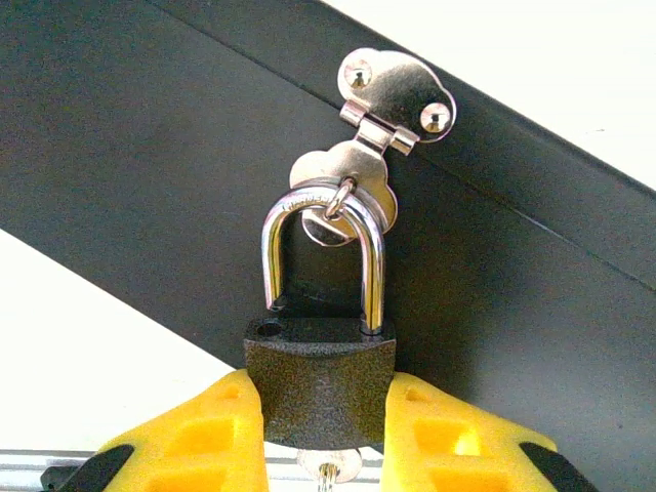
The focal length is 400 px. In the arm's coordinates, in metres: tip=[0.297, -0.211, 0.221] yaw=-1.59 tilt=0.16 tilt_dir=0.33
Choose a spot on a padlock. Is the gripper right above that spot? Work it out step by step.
Padlock: at (320, 371)
Spot straight below the gripper: (325, 399)
Gap right in the image ≈ -0.001 m
Gap up in the image ≈ 0.015 m
Image right, in the arm's axes = (cos(yaw), sin(yaw)) = (cos(-1.59), sin(-1.59)) = (-0.019, -1.000)
Image up, in the arm's axes = (-sin(yaw), cos(yaw)) = (1.000, -0.019)
Move = gap right × image right + gap up × image up = -0.001 × (-0.019, -1.000) + 0.015 × (1.000, -0.019) = (0.015, 0.001) m
New position = tip + move = (0.297, -0.211) + (0.015, 0.001) = (0.312, -0.210) m
Length of the move = √(0.015² + 0.001²) = 0.015 m
Lined up (within 0.02 m)? 0.015 < 0.02, so yes
